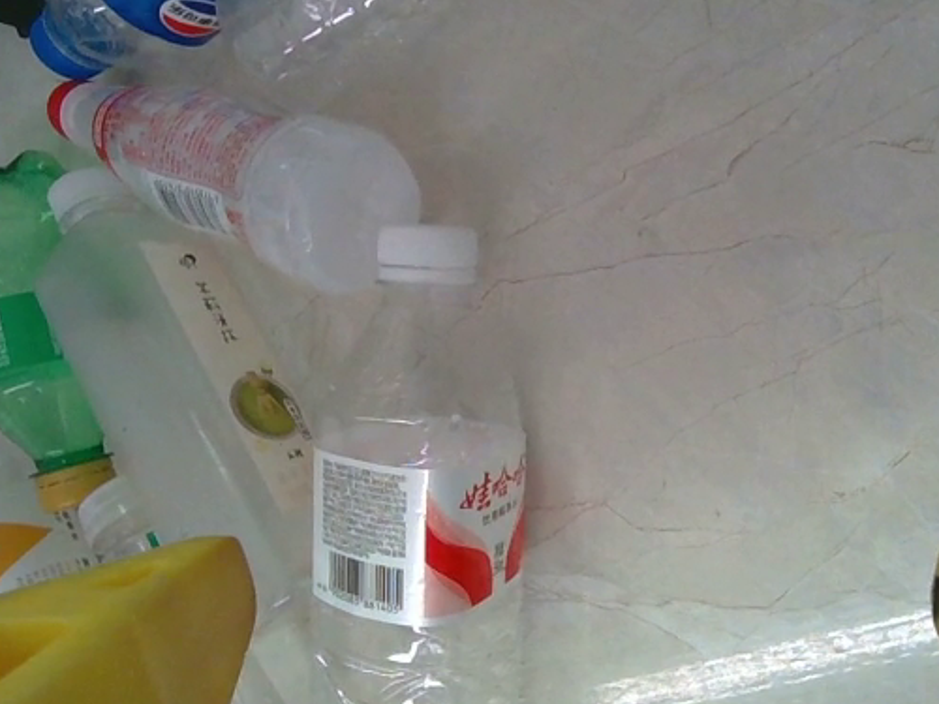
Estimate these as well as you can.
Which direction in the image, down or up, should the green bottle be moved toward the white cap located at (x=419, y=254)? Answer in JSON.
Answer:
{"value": "up"}
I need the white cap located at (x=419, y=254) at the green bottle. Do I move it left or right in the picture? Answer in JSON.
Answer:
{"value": "left"}
